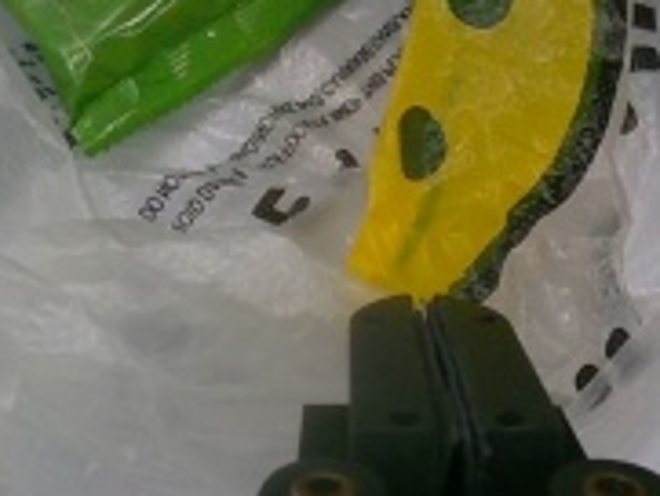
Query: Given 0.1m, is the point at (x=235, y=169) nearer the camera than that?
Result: Nope.
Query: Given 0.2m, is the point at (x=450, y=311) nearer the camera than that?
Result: Yep.
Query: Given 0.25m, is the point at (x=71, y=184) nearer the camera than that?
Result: Yep.
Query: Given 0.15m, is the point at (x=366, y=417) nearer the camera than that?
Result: Yep.
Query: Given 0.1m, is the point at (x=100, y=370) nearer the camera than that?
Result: Nope.
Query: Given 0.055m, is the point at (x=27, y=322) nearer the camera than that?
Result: Nope.
